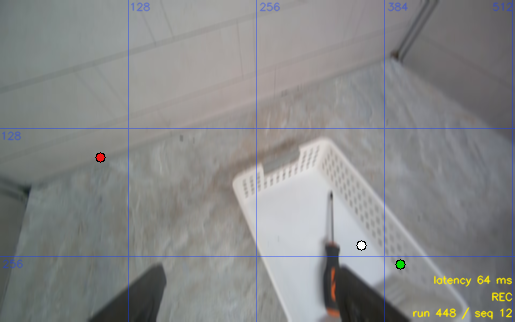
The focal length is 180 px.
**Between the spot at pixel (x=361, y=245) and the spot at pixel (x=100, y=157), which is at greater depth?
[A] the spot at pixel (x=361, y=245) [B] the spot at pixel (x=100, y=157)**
B

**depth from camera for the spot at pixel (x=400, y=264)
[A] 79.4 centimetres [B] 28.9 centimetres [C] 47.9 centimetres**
B

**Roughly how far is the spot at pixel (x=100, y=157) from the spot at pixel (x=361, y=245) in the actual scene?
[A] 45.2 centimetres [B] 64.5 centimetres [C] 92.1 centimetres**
B

